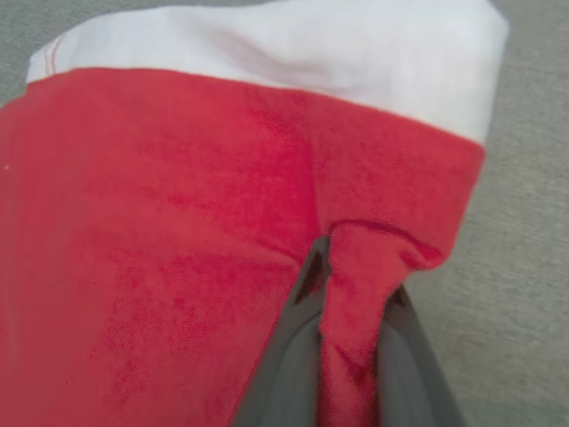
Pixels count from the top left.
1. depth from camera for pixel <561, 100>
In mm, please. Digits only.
152
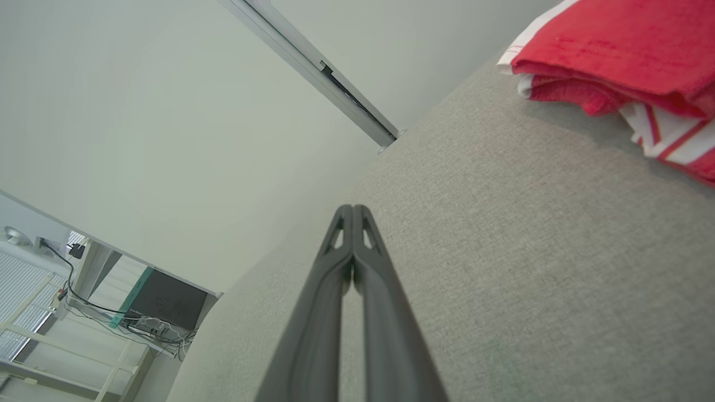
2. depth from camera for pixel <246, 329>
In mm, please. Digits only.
411
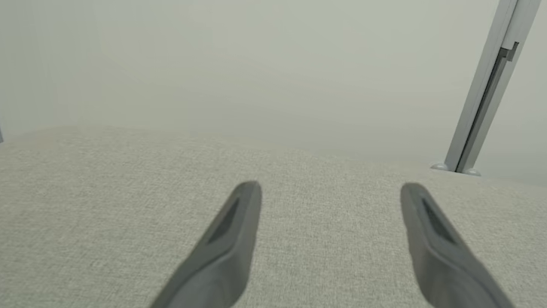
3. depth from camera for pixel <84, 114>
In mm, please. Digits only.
849
